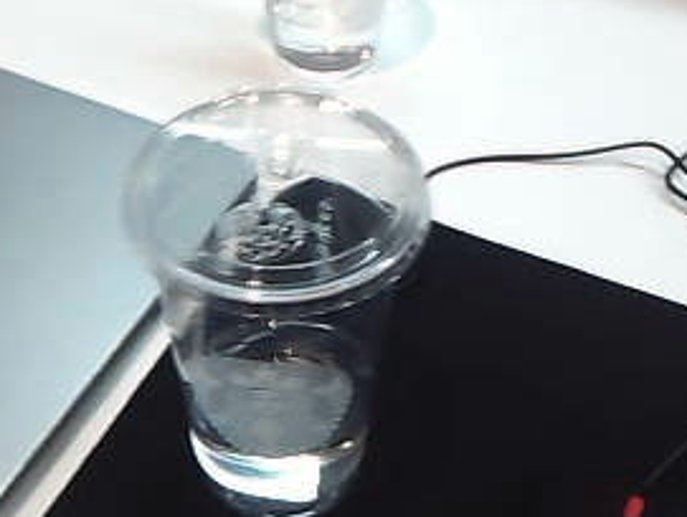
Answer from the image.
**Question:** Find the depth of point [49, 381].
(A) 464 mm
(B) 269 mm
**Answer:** A

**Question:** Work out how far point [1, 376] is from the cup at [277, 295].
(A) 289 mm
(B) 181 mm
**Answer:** B

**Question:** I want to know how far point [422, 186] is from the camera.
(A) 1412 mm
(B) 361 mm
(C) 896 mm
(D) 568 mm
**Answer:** B

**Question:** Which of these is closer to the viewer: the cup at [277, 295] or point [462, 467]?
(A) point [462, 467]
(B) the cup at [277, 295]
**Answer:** B

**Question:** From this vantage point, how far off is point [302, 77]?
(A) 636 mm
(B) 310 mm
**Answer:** A

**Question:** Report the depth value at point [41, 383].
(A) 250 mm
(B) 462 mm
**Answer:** B

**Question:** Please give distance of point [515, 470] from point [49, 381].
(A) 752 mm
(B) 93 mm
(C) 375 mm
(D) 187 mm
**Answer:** D

